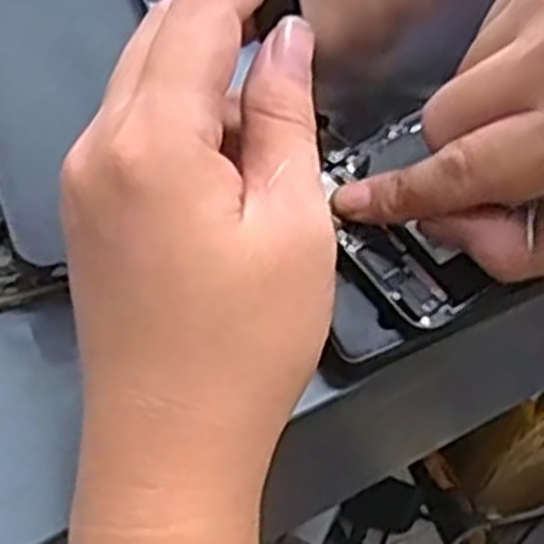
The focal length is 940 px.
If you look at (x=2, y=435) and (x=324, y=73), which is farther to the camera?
(x=324, y=73)

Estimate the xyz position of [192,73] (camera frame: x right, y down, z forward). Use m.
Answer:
(-0.021, -0.052, 0.250)

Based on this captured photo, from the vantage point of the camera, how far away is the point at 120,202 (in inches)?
9.60

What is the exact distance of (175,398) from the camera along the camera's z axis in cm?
24.2

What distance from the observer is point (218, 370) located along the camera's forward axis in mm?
241

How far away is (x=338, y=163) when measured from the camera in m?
0.341

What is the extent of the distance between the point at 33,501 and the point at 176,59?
13.8 cm

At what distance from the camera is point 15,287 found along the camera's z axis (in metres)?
0.329

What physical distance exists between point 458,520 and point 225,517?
0.588m

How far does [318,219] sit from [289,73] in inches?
1.99

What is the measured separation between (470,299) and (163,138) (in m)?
0.124

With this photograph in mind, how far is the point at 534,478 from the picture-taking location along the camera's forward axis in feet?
3.388

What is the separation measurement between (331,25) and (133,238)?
0.486 ft

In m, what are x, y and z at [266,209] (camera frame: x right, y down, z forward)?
(-0.001, -0.017, 0.253)

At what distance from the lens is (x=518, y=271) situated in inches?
11.50

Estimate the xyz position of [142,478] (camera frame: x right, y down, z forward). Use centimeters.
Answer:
(-3.3, 5.4, 24.5)

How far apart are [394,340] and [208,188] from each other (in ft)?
0.315

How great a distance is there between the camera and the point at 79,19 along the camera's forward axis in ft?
1.257

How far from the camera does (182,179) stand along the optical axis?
241 millimetres
